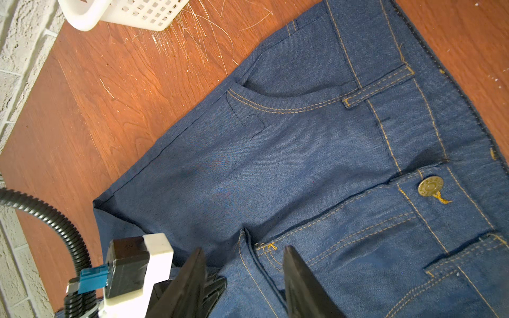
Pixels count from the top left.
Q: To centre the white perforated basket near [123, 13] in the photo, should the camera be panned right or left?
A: left
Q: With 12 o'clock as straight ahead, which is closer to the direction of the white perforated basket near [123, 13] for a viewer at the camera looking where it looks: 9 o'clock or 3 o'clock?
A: 9 o'clock
